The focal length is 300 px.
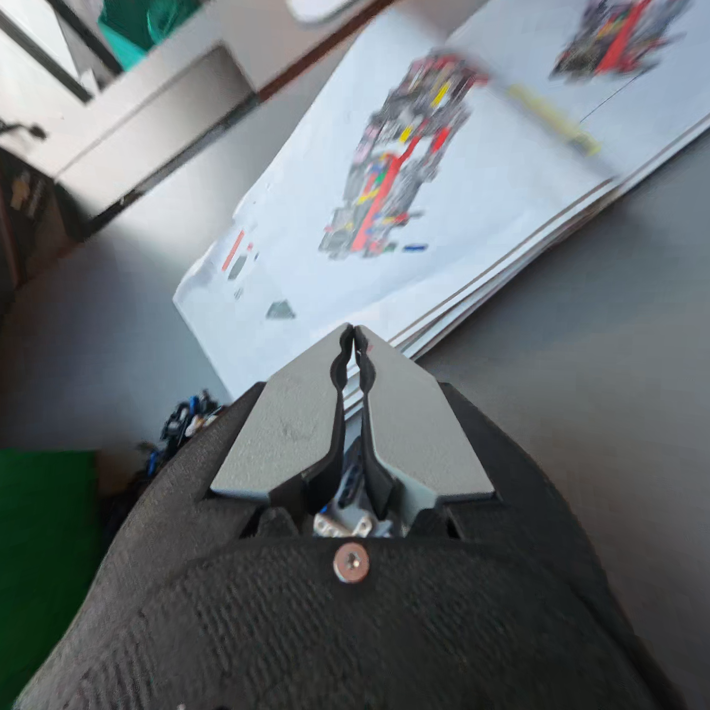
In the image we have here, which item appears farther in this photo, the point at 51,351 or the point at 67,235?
the point at 67,235

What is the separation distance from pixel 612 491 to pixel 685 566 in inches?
1.81

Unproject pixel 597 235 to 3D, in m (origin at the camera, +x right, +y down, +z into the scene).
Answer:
(0.162, -0.080, 0.199)

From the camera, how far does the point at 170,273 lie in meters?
0.28

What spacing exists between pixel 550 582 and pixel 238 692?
5.0 cm

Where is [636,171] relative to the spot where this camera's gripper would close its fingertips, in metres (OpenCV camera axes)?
(0.185, -0.105, 0.043)

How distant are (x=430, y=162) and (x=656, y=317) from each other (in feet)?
0.56

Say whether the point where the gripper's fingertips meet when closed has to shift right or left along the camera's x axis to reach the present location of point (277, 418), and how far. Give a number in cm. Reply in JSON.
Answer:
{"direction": "left", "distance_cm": 2.1}

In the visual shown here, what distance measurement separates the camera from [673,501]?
16.6 cm

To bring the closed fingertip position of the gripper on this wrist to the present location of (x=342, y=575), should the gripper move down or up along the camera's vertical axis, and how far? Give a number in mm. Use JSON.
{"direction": "down", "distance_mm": 52}

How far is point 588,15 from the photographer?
0.22 m

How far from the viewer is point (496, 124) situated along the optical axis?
0.615ft

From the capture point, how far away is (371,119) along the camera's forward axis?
0.22m

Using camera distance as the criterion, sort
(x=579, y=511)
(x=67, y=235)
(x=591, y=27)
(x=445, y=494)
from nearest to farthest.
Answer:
(x=445, y=494)
(x=579, y=511)
(x=591, y=27)
(x=67, y=235)

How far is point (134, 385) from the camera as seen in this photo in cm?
26.9

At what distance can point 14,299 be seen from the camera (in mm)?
329

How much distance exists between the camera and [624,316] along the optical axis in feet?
0.61

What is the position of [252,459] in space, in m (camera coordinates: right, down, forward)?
(-0.025, 0.025, 0.071)

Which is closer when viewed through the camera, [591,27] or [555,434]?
[555,434]

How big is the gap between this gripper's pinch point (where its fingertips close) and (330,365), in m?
0.05

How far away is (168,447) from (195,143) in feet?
0.99

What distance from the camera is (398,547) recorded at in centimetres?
5.2

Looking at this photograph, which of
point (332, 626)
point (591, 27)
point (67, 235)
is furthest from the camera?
point (67, 235)

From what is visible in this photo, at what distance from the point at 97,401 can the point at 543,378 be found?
371 mm

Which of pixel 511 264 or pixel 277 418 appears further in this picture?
pixel 511 264

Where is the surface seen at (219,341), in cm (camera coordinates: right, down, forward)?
(-11.5, -1.1, 25.4)

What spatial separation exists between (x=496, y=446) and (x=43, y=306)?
446 mm
